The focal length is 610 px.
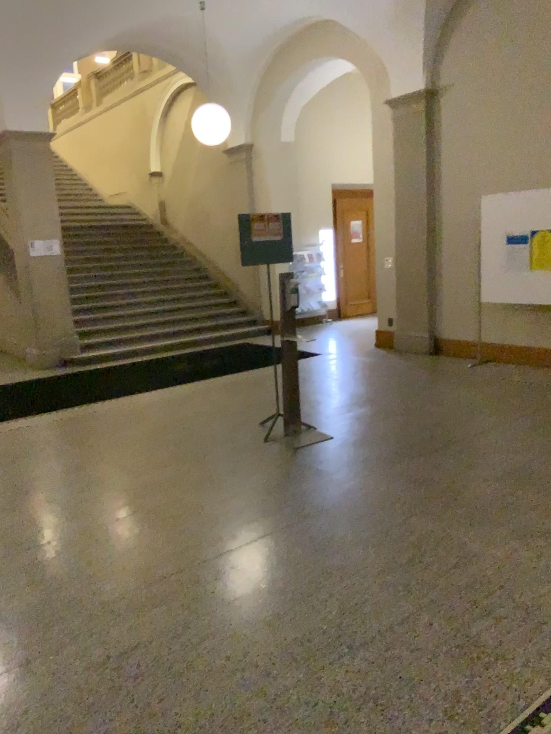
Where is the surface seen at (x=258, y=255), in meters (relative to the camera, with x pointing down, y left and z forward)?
(-0.81, 0.12, 4.79)

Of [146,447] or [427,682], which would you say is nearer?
[427,682]

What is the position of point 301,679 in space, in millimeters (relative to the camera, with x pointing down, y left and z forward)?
(1154, -97, 2201)

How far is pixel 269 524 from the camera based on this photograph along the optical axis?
3.42 metres

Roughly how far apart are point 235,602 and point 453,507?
4.71ft

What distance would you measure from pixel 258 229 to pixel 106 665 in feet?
10.9

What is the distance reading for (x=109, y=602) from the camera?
2.74 m

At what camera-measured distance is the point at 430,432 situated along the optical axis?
187 inches

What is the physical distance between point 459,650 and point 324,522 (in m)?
1.21

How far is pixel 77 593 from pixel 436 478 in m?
2.23

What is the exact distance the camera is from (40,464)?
4.64 metres

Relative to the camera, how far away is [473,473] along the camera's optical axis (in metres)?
3.93

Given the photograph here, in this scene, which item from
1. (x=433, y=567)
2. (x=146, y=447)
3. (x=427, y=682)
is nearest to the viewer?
(x=427, y=682)

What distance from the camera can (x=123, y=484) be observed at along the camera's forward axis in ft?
13.5

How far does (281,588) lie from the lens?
278cm

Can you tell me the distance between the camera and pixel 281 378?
497 centimetres

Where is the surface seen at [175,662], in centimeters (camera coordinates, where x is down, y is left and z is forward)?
(115, 38, 233)

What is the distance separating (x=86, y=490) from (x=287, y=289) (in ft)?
6.93

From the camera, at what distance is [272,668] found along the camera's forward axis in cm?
227

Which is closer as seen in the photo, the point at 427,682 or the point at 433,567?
the point at 427,682

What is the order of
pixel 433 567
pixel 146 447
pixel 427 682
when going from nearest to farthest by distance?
pixel 427 682
pixel 433 567
pixel 146 447

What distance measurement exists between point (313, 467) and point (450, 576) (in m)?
1.56
